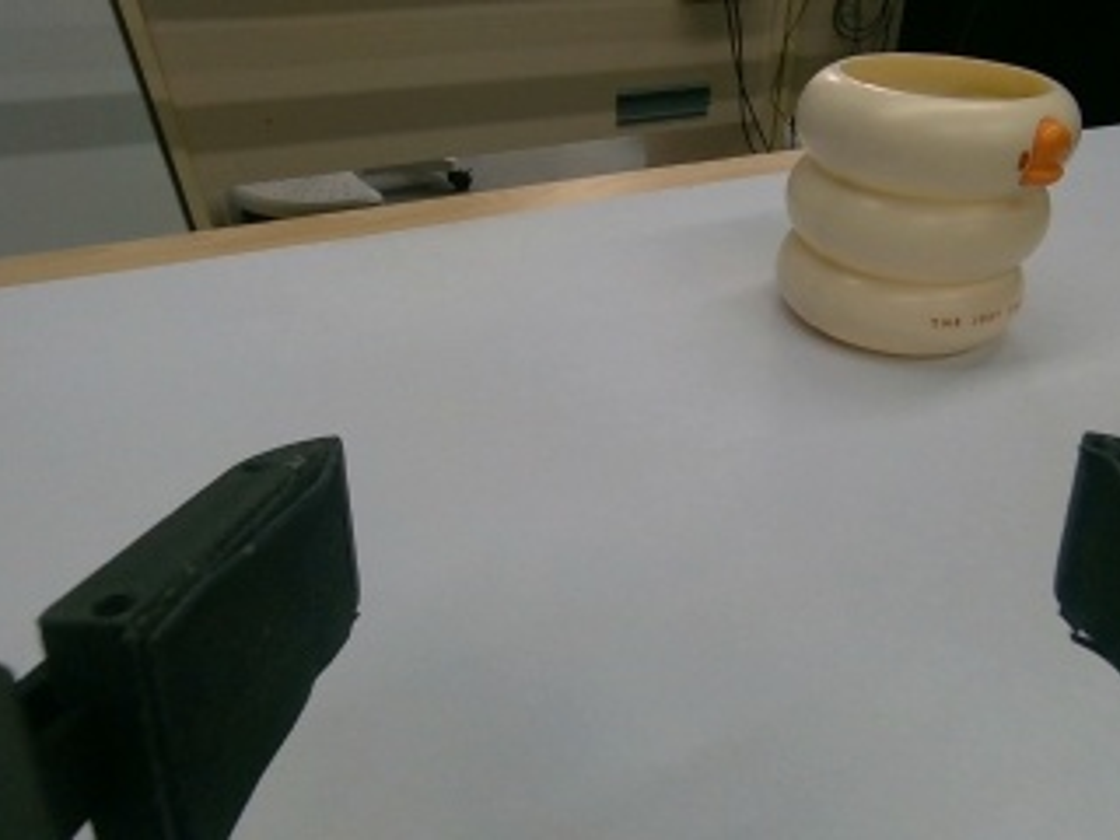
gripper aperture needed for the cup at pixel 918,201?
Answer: Around 9.8 cm across.
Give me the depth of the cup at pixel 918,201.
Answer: It's 27.3 cm away.
